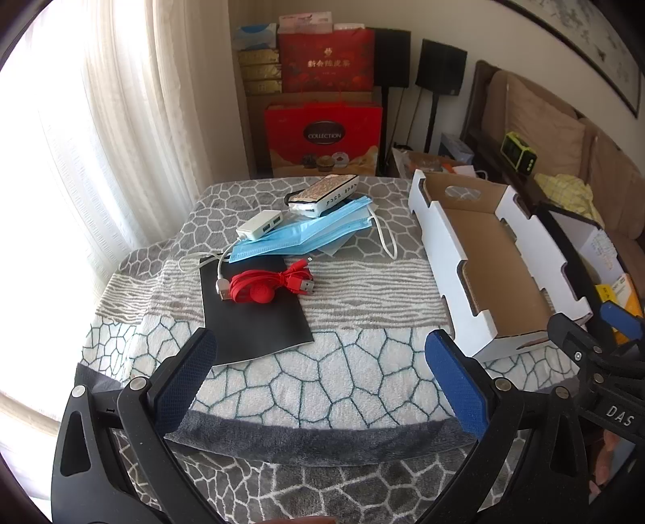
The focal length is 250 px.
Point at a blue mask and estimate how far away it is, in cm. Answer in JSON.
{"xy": [301, 237], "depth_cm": 28.0}
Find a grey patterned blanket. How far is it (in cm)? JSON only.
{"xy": [357, 397], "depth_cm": 18.4}
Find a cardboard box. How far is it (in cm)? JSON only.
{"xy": [319, 137], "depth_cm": 64.4}
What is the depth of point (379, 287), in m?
0.262
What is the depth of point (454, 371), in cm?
7.5
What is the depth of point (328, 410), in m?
0.178
